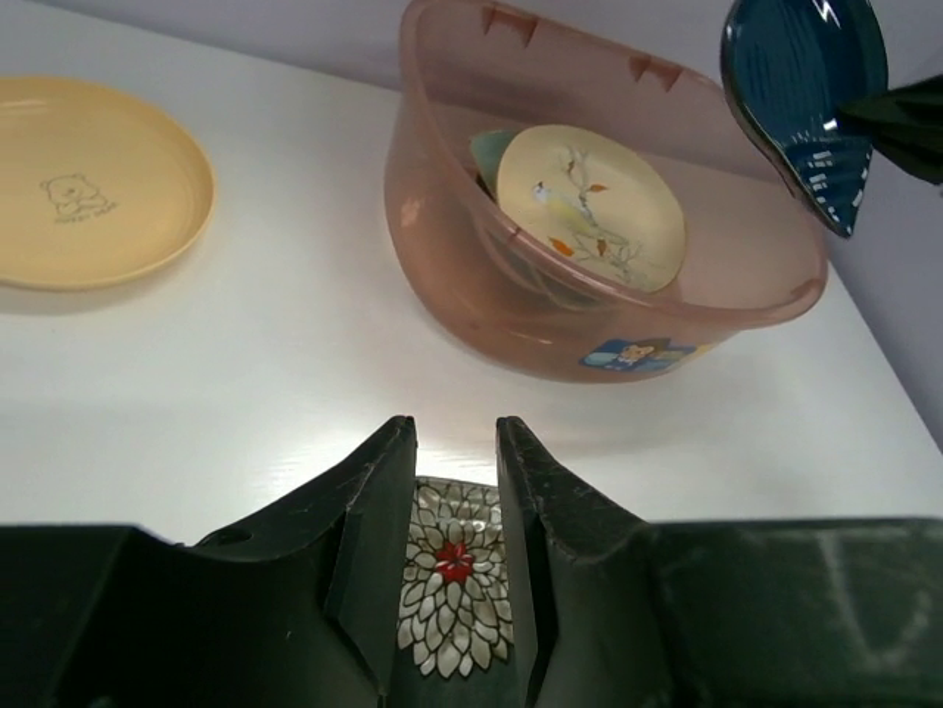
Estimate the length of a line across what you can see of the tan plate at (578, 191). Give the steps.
Actual size ≈ 19.3 cm
Edge pixels: (507, 150), (684, 256)
Size in pixels = √((684 - 507)² + (256 - 150)²) = 206 px
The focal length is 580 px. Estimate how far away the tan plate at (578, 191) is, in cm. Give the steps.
Depth = focal length × actual size / size in pixels = 580 × 19.3 / 206 = 54.3 cm
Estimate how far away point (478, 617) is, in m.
0.385
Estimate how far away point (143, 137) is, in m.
0.465
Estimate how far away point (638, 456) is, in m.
0.521
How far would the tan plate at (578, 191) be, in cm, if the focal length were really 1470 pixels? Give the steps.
Depth = focal length × actual size / size in pixels = 1470 × 19.3 / 206 = 137.7 cm
